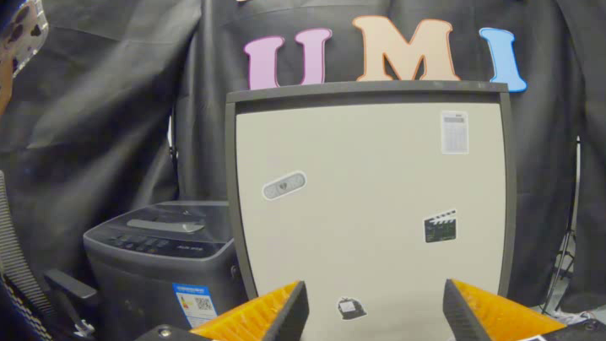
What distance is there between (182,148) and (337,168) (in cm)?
75.1

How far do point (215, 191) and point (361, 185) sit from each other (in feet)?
2.28

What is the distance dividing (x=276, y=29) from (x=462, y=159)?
83.9 cm

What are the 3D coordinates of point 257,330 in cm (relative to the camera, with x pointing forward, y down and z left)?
(9.5, 7.3, 2.4)

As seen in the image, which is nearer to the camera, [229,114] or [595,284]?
[229,114]

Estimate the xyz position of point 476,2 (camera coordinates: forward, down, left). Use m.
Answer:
(0.707, -0.759, -0.592)

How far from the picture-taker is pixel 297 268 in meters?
0.34

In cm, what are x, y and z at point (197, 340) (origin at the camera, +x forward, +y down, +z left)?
(7.5, 6.7, 4.4)

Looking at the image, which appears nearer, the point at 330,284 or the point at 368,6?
the point at 330,284

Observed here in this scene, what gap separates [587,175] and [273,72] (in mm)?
1338

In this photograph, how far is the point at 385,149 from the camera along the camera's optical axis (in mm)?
317

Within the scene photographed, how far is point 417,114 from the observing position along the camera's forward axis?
308mm

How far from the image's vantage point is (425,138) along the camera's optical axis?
309 millimetres

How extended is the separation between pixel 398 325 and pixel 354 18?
964mm

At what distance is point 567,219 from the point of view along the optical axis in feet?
2.38

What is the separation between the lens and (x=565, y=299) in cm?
73.2

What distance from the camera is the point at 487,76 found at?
71.8 cm

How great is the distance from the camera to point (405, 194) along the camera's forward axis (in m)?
0.32

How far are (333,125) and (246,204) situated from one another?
6.07 inches

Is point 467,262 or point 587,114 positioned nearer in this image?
point 467,262

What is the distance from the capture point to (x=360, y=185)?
324 mm
